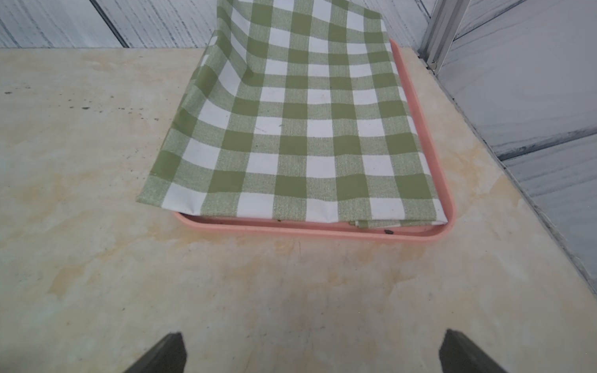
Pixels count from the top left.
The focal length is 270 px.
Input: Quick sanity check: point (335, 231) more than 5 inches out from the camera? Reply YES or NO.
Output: YES.
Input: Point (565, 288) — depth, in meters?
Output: 0.178 meters.
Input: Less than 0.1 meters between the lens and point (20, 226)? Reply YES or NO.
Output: NO.
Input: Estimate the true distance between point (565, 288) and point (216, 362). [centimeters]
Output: 23.8 centimeters.
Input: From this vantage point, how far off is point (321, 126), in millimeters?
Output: 244 millimeters.
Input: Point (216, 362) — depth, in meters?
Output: 0.149 meters.
